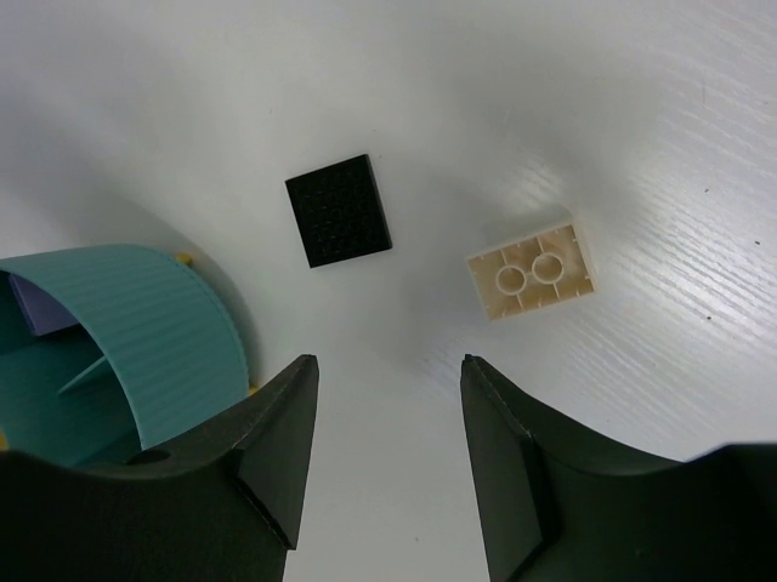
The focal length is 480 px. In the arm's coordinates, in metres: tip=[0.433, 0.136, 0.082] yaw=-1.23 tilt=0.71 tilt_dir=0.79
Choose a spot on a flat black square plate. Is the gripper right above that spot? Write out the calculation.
Flat black square plate: at (339, 211)
Spot straight below the gripper: (456, 299)
Offset right in the image ≈ -0.061 m
Offset up in the image ≈ 0.042 m
Image right, in the arm's axes = (cos(yaw), sin(yaw)) = (cos(-1.23), sin(-1.23)) = (0.334, -0.942)
Image up, in the arm's axes = (-sin(yaw), cos(yaw)) = (0.942, 0.334)
Move = offset right · image right + offset up · image up = -0.061 · (0.334, -0.942) + 0.042 · (0.942, 0.334) = (0.019, 0.071) m
New position = tip + move = (0.433, 0.136) + (0.019, 0.071) = (0.452, 0.207) m
Length of the move = √(0.019² + 0.071²) = 0.073 m
Lined up (within 0.02 m)? 0.073 ≥ 0.02, so no
